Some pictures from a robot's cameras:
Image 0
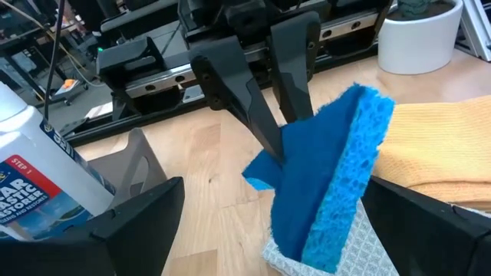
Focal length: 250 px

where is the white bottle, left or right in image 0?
left
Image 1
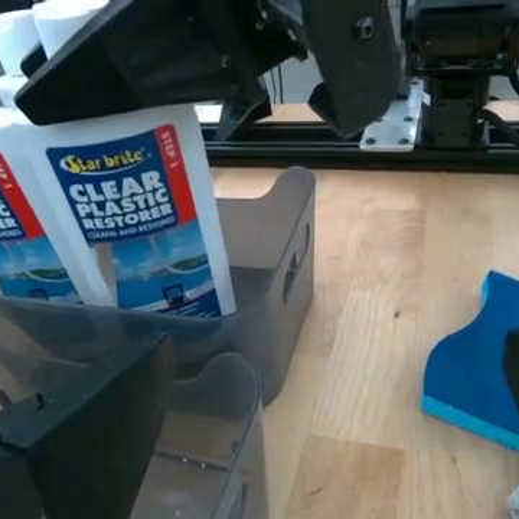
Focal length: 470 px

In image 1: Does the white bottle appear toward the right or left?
left
